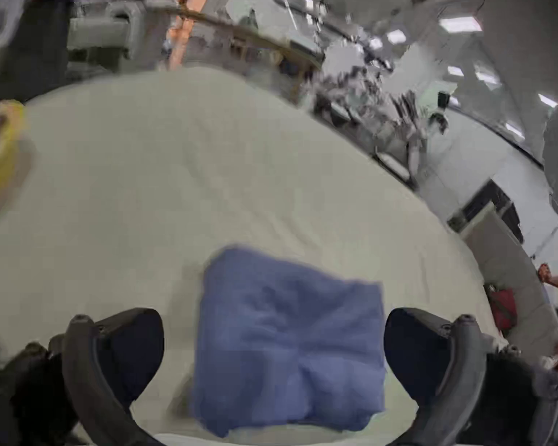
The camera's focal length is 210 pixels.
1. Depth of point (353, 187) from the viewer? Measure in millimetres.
~567 millimeters
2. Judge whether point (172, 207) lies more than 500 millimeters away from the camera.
no
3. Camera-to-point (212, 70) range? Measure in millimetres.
~785 millimeters
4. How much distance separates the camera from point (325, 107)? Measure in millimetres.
~3174 millimeters
